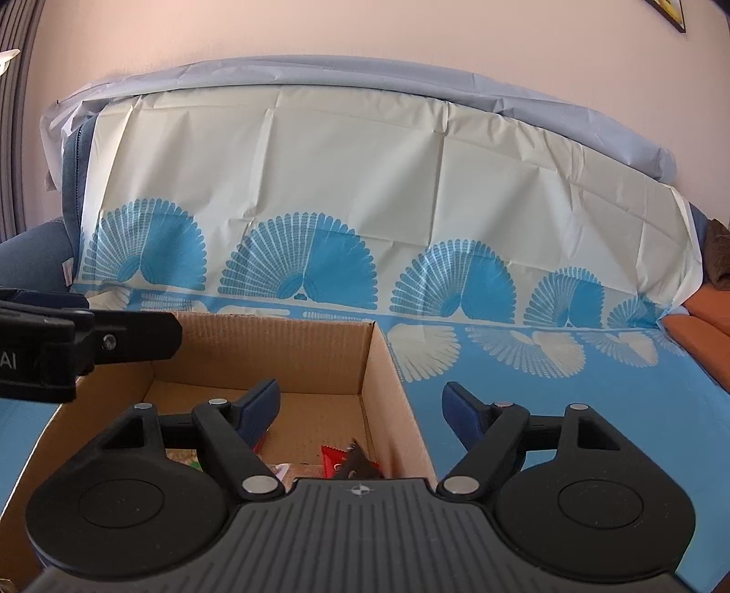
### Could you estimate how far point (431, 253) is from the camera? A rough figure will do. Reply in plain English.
Somewhere near 0.61 metres.

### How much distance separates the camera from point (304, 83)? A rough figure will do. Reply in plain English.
0.53 metres from the camera.

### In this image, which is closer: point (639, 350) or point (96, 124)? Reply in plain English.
It's point (96, 124).

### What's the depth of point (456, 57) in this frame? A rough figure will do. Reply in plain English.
Close to 0.63 metres.

